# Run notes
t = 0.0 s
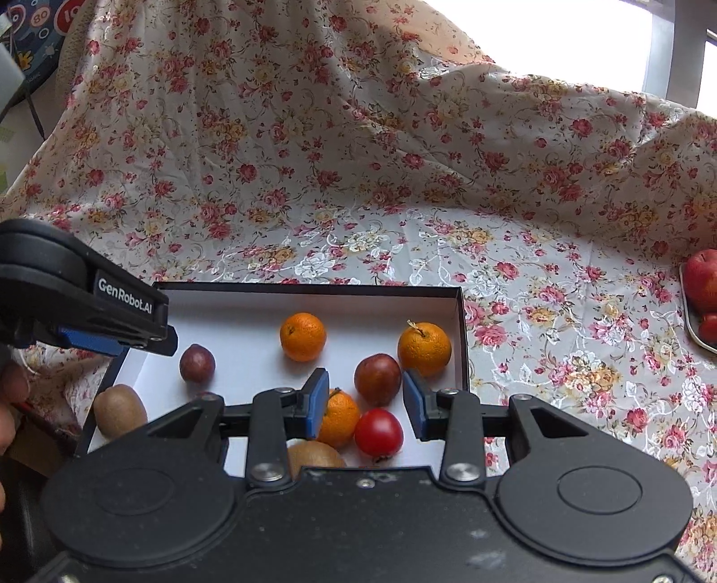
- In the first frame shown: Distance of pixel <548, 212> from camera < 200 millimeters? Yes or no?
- No
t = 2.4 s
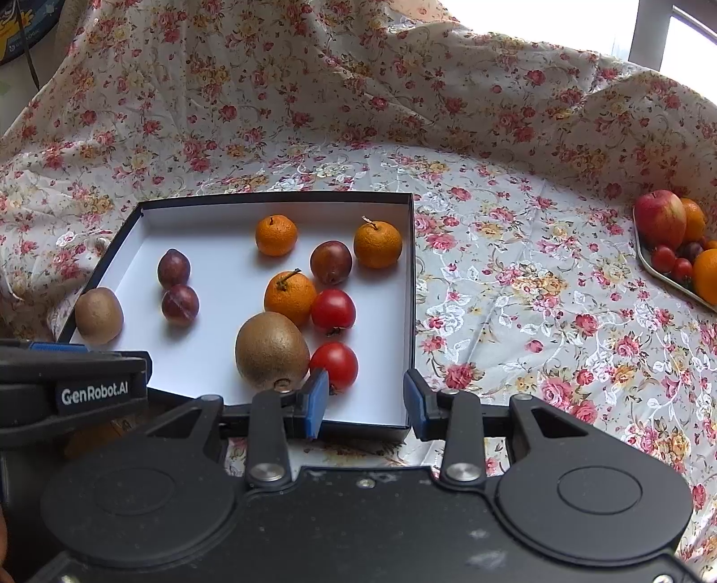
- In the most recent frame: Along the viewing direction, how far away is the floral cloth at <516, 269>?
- 300 millimeters
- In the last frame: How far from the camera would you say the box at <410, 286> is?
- 253 millimeters
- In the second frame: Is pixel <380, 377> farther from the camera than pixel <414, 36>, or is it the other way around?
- Pixel <414, 36>
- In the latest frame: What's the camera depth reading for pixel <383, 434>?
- 195 millimeters
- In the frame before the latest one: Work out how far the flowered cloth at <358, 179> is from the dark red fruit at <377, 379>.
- 304 millimeters
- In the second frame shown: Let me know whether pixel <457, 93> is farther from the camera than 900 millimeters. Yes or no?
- No
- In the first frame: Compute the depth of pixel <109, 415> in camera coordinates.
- 211 millimeters
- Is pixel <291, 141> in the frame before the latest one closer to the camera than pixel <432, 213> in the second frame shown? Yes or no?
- No
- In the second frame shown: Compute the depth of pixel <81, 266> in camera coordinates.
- 301 millimeters
